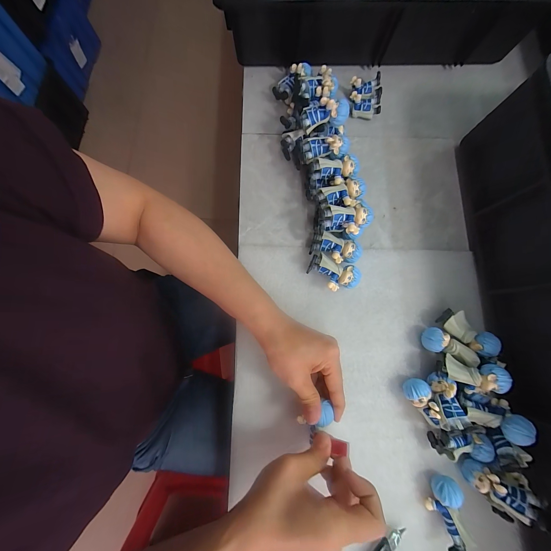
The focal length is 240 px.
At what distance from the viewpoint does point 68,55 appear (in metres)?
1.158

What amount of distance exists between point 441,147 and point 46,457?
21.26 inches

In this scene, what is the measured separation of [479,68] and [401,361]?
47.6 cm

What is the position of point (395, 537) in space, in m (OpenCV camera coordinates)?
(0.127, 0.277, 0.255)

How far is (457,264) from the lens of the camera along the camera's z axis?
0.315m

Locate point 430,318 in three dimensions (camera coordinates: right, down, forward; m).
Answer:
(0.194, 0.054, 0.303)

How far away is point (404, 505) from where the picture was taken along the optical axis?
0.872ft

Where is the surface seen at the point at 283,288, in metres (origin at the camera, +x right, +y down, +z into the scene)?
(0.010, 0.016, 0.303)

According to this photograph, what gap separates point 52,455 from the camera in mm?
161

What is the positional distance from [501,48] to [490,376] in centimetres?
47.3

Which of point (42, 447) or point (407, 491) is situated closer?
point (42, 447)

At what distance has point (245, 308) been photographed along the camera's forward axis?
24.4cm

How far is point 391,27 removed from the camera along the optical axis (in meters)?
0.315

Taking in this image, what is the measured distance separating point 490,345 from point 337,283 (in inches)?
6.86

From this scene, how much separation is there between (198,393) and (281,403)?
0.272 m

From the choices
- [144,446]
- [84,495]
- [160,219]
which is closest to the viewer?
[84,495]

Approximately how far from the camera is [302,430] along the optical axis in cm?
27.4

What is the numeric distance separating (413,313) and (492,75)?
0.416m

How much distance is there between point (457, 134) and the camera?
361 millimetres

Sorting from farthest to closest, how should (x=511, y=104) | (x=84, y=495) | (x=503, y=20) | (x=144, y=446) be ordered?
(x=144, y=446), (x=503, y=20), (x=511, y=104), (x=84, y=495)

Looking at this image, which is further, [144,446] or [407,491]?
[144,446]

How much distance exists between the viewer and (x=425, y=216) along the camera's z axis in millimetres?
338

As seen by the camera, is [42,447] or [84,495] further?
[84,495]
